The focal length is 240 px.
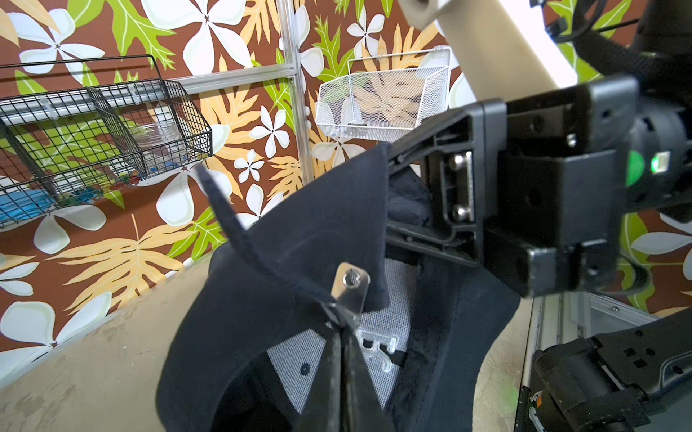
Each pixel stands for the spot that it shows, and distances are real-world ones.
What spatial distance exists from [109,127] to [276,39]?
1.501ft

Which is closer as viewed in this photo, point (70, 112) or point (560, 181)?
point (560, 181)

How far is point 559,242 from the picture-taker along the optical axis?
78mm

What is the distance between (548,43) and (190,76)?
64.9 centimetres

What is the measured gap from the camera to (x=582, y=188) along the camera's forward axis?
73 millimetres

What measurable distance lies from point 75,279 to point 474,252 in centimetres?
72.1

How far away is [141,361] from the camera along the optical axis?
0.44 meters

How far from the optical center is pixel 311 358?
138 mm

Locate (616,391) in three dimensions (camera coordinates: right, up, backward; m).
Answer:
(0.286, -0.176, -0.254)

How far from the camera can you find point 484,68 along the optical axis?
0.373 feet

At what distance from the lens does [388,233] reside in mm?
115

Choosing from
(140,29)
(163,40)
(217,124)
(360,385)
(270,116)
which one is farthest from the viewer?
(270,116)

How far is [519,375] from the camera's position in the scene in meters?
0.40

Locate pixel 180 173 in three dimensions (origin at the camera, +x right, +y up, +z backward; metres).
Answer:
(-0.395, 0.089, -0.587)

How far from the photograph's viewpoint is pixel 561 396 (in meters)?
0.28

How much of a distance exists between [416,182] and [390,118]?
0.55 m

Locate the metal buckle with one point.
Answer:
[349, 288]

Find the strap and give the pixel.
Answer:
(239, 232)

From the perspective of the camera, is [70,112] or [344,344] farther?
[70,112]
